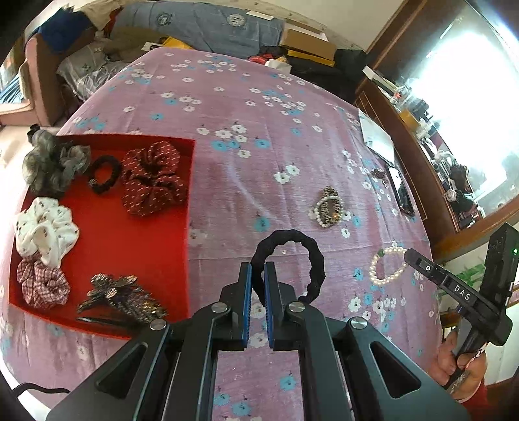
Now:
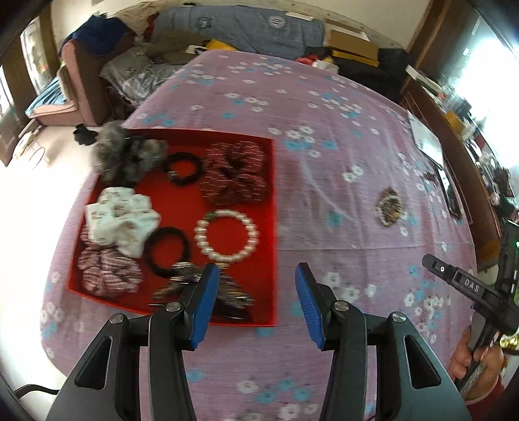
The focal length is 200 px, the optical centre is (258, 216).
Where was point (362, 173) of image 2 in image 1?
[297, 172]
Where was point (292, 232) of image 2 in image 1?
[211, 240]
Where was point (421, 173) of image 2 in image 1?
[369, 171]
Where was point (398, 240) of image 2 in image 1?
[338, 242]
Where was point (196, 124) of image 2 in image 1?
[125, 127]
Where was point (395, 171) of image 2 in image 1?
[337, 169]
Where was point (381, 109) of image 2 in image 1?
[329, 107]
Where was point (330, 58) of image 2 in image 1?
[284, 57]
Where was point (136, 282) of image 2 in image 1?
[64, 294]
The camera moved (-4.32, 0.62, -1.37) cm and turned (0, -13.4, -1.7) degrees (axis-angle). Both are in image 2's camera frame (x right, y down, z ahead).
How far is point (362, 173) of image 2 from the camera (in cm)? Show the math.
Same point in image 1: (297, 172)
Lens distortion: too large to triangulate
Depth by eye ≈ 31.7 cm
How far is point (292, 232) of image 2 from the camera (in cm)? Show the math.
Same point in image 1: (211, 240)
Lens distortion: small
Without the rotation = (211, 240) rotated by (0, 13.4, 1.7) degrees = (258, 239)
Parallax in x = 258 - 292 = -34 px
Pixels from centre = 258 - 258 = 0 px
Depth = (focal length · move right - pixels from centre · move ahead) / parallax = (200 · (-4.32) - 0 · (-1.37)) / (-34) = (-864 - 0) / (-34) = -864 / (-34) = 25.4 cm
